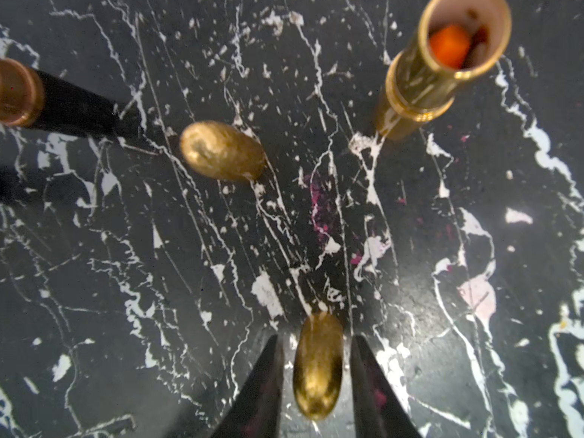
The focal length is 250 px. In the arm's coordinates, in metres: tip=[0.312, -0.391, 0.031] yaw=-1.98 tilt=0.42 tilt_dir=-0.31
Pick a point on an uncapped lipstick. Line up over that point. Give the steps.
Uncapped lipstick: pixel (435, 74)
Going straight down, the gripper lands at: (319, 350)
Error right in the picture ≈ 0.027 m
Error up in the picture ≈ 0.079 m
Picture right, in the arm's axes = (cos(yaw), sin(yaw)) = (cos(-1.98), sin(-1.98)) = (-0.398, -0.917)
Picture up, in the arm's axes = (-sin(yaw), cos(yaw)) = (0.917, -0.398)
Move = error right × picture right + error up × picture up = 0.027 × (-0.398, -0.917) + 0.079 × (0.917, -0.398) = (0.062, -0.056) m
Target = tip + move = (0.312, -0.391) + (0.062, -0.056) = (0.374, -0.447) m
Distance to move = √(0.062² + (-0.056)²) = 0.084 m
Lined up before moving (within 0.02 m)? 0.084 ≥ 0.02, so no
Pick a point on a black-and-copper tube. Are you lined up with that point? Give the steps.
Black-and-copper tube: pixel (27, 94)
Going straight down, the gripper lands at: (319, 350)
Error right in the picture ≈ -0.099 m
Error up in the picture ≈ 0.087 m
Picture right, in the arm's axes = (cos(yaw), sin(yaw)) = (cos(-1.98), sin(-1.98)) = (-0.398, -0.917)
Picture up, in the arm's axes = (-sin(yaw), cos(yaw)) = (0.917, -0.398)
Move = error right × picture right + error up × picture up = -0.099 × (-0.398, -0.917) + 0.087 × (0.917, -0.398) = (0.119, 0.056) m
Target = tip + move = (0.312, -0.391) + (0.119, 0.056) = (0.431, -0.335) m
Distance to move = √(0.119² + 0.056²) = 0.132 m
Lined up (within 0.02 m)? 0.132 ≥ 0.02, so no
